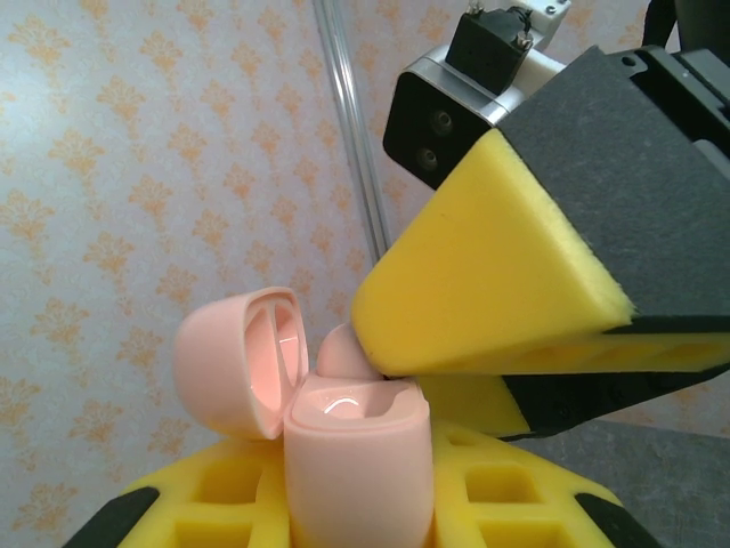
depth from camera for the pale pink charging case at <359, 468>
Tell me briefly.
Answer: About 0.054 m.
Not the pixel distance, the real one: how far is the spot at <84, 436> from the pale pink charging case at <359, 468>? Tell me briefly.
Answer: About 0.579 m apart.
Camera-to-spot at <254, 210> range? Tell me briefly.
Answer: Roughly 0.707 m from the viewpoint.
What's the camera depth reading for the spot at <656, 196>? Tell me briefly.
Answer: Around 0.066 m.
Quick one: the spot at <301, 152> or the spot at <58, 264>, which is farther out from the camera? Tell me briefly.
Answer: The spot at <301, 152> is the more distant one.
